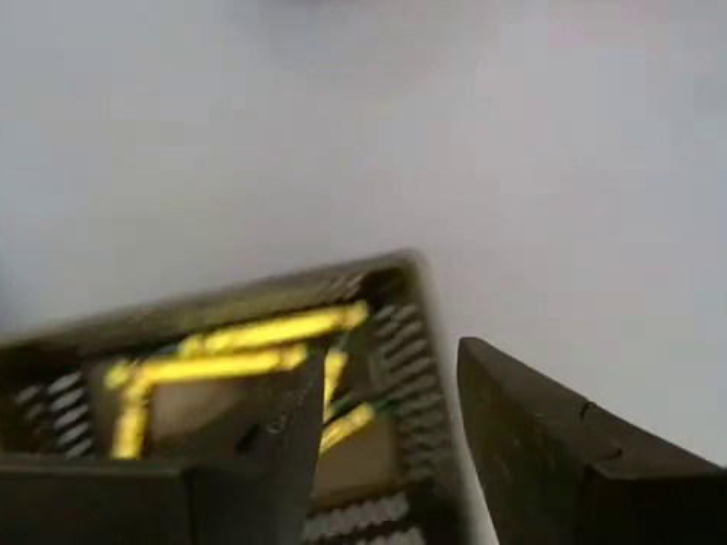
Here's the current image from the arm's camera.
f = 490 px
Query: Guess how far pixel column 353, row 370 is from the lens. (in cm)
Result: 21.9 centimeters
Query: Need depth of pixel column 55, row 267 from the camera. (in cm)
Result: 20.8 centimeters
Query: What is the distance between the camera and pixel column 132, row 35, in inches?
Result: 8.6 inches
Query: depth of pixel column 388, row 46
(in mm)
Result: 236 millimeters
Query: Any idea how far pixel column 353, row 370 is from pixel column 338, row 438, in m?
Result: 0.030 meters
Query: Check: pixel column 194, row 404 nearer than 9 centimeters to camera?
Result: No
